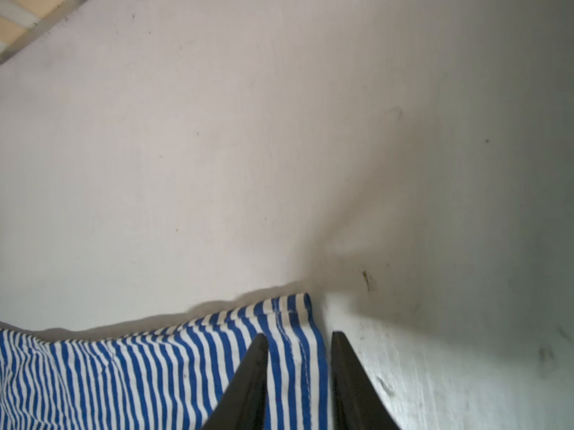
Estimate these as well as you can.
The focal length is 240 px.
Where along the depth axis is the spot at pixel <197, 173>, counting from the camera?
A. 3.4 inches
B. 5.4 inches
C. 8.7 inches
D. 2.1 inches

B.

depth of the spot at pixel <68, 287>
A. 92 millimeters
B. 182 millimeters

B.

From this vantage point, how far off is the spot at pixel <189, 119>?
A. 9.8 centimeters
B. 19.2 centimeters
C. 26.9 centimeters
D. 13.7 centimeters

D.

